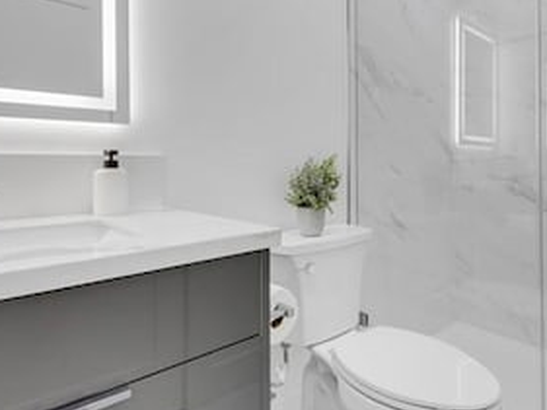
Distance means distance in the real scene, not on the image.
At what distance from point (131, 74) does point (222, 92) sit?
28 cm

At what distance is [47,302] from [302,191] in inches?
36.2

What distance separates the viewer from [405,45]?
1915mm

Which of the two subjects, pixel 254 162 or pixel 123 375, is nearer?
pixel 123 375

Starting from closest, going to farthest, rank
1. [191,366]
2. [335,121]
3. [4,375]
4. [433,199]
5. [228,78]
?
[4,375] → [191,366] → [228,78] → [335,121] → [433,199]

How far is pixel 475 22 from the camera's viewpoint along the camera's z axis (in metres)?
1.94

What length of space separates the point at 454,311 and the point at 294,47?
4.88ft

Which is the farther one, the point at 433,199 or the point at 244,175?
the point at 433,199

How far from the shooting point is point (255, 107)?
146 centimetres

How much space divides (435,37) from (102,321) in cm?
189

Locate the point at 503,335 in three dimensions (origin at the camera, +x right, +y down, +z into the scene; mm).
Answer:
(1071, 587, 2059)

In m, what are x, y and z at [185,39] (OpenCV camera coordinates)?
(-0.24, -0.48, 1.29)

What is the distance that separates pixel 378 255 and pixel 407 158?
1.50 ft

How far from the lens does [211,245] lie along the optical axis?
2.50 feet

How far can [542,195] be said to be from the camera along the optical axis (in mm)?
1835

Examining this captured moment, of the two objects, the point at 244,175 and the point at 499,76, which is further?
the point at 499,76

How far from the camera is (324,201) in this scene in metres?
1.45

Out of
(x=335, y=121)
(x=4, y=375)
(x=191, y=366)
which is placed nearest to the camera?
(x=4, y=375)

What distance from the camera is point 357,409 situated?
114 cm

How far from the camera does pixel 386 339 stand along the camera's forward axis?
1.33 metres

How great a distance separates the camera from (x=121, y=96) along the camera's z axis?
1.19m

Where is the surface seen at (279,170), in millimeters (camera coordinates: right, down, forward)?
(31, -130, 1544)

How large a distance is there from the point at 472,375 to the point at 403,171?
1.03 metres
